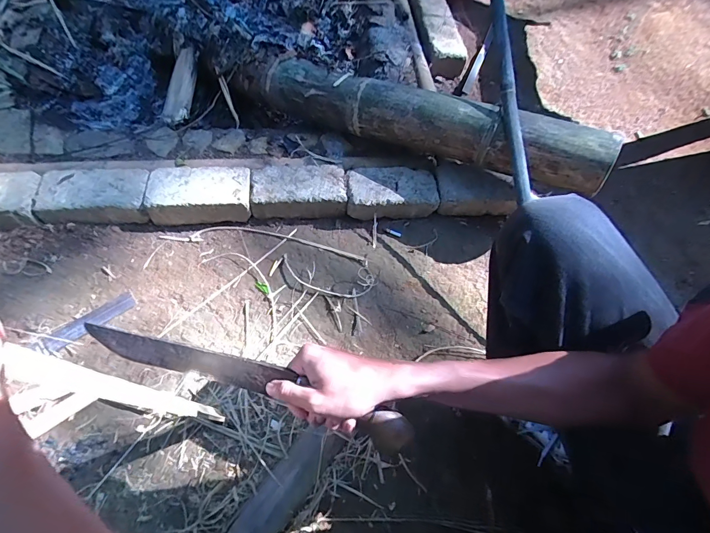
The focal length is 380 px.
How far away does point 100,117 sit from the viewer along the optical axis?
1.015m

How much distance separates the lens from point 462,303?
79.6 cm

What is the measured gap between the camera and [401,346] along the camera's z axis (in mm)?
737

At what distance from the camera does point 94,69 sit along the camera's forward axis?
43.11 inches

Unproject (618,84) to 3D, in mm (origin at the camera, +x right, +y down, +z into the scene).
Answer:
(869, -599, 1252)

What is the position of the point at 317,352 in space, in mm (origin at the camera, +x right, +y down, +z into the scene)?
(-36, 83, 366)

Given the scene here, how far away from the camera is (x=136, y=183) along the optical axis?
79.5 centimetres

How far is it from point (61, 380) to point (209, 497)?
0.333 meters

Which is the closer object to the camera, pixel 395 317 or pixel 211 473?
pixel 211 473

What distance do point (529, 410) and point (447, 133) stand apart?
59.0 cm

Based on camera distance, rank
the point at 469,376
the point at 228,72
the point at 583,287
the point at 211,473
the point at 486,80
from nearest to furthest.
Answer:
the point at 469,376 < the point at 583,287 < the point at 211,473 < the point at 228,72 < the point at 486,80

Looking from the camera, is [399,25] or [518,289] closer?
[518,289]

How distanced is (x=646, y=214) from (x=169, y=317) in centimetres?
117.5

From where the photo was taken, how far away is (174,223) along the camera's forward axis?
2.691 feet

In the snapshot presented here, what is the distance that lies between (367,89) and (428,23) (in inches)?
21.94

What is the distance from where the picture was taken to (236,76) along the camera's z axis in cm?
92.9

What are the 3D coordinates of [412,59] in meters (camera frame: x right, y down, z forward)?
(0.168, -0.606, 1.113)

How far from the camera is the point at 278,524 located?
0.556m

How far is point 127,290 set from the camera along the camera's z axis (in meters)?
0.756

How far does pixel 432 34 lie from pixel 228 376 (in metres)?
1.171

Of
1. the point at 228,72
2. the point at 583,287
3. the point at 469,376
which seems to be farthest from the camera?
the point at 228,72

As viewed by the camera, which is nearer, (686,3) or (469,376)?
(469,376)

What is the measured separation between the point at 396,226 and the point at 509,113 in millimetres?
323
